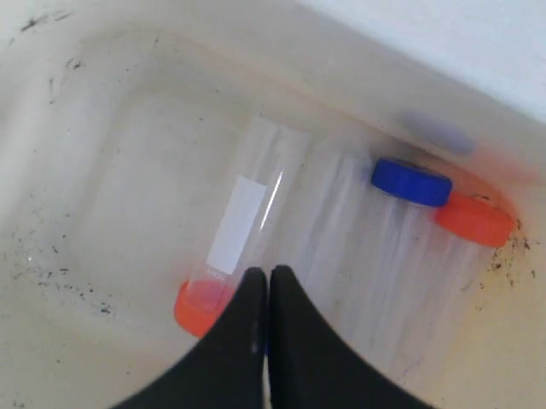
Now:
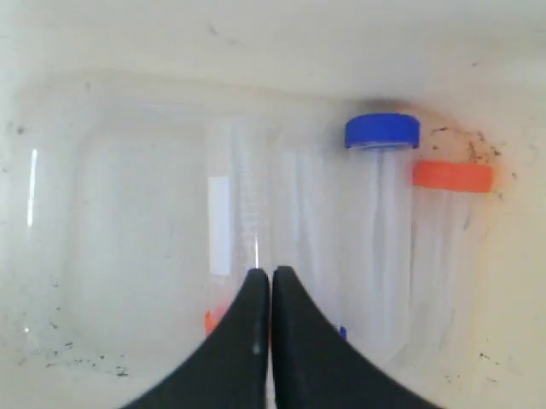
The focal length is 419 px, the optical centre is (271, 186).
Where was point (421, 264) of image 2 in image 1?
[409, 310]
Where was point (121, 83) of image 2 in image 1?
[189, 49]
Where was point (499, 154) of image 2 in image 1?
[528, 248]
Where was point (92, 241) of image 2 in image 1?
[113, 189]
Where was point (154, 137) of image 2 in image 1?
[204, 112]
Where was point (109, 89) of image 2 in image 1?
[175, 50]
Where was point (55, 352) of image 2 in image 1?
[50, 273]
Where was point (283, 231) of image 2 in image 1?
[295, 239]
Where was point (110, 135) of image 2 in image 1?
[161, 95]
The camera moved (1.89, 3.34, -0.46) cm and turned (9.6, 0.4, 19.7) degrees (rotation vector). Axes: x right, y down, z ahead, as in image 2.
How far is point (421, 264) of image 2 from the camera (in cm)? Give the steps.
In image 1: (409, 310)
Lens distortion: small
Without the rotation = (409, 310) rotated by (-9.6, -0.4, -19.7) degrees = (461, 331)
Shift in y = 331 - 264 = 67 px
Pixels from centre = 331 - 186 = 145 px
Depth = (focal length · move down - pixels from centre · move ahead) / shift = (419 · 3.34 - 145 · (-0.46)) / 67 = (1399.46 - (-66.7)) / 67 = 1466.16 / 67 = 21.9 cm
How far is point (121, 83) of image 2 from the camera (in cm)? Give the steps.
In image 1: (189, 49)
Lens distortion: small
Without the rotation = (189, 49) rotated by (-9.6, -0.4, -19.7) degrees = (160, 156)
Shift in y = 156 - 83 = 73 px
Pixels from centre = 156 - 186 = -30 px
Depth = (focal length · move down - pixels from centre · move ahead) / shift = (419 · 3.34 - (-30) · (-0.46)) / 73 = (1399.46 - 13.8) / 73 = 1385.66 / 73 = 19.0 cm
